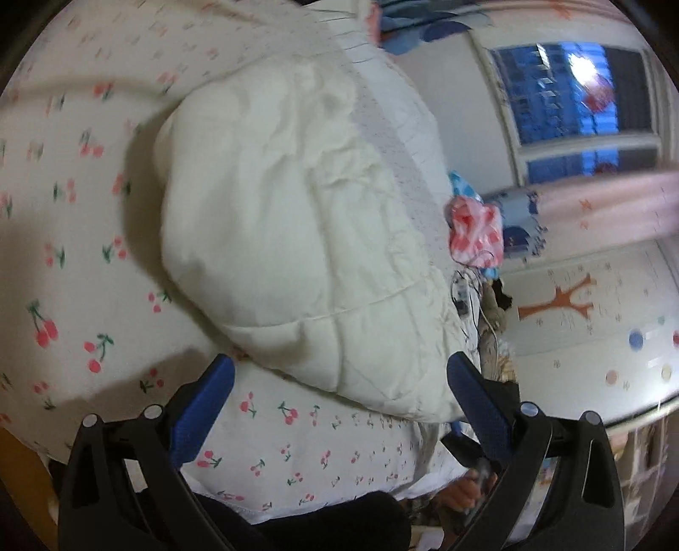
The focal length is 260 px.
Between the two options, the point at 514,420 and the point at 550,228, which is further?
the point at 550,228

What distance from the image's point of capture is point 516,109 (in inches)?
36.06

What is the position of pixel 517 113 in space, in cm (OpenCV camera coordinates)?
(95.1, -91.6, 93.4)

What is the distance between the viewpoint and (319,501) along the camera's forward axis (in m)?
0.159

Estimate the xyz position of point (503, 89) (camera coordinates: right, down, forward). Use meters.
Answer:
(0.724, -0.867, 0.742)

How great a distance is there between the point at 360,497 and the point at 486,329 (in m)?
0.988

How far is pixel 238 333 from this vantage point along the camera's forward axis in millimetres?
120

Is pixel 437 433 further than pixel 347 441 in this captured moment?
Yes

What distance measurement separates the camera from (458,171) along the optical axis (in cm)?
115.5

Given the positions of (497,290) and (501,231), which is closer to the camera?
(501,231)

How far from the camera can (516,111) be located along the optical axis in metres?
0.929

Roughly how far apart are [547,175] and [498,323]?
0.950 metres

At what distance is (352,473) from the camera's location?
0.200 metres

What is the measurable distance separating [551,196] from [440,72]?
2.800 feet

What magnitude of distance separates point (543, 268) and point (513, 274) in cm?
25.1

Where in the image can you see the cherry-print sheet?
[85, 254]

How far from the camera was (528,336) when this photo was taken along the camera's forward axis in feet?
4.512

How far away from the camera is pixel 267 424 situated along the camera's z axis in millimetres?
139
